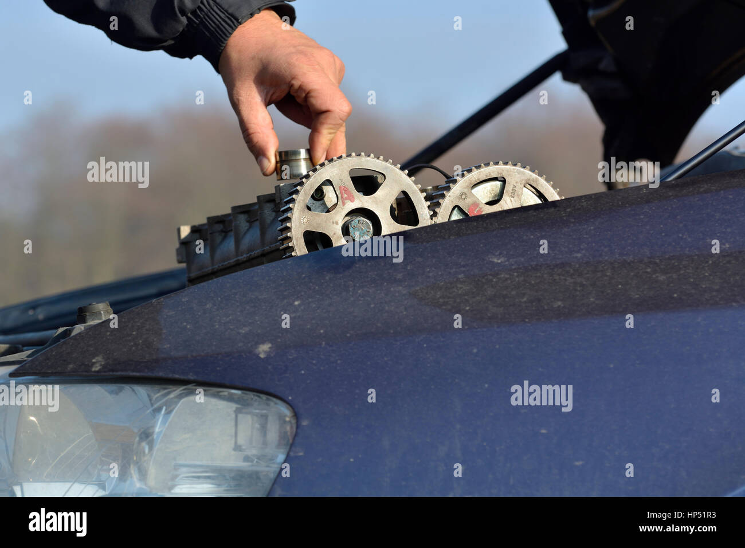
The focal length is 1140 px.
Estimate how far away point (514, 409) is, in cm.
72.3
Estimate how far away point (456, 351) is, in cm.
74.1
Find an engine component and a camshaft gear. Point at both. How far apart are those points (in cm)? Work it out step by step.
Engine component: at (344, 208), depth ≈ 91.7 cm
Camshaft gear: at (349, 203), depth ≈ 91.8 cm
Offset in the image plane ≈ 0.6 cm
Depth offset = 91.8 - 91.7 = 0.1 cm
Straight-line distance = √(offset in the image plane² + depth offset²) = √(0.6² + 0.1²) = 0.6 cm
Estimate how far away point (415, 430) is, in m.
0.72
